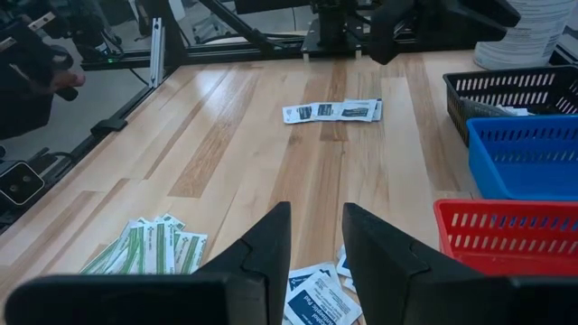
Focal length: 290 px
three-part TCP move to the red basket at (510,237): 0.169 m right / 0.084 m down / 0.103 m forward.
tool tip to the white packet at (298,114): 0.365 m.
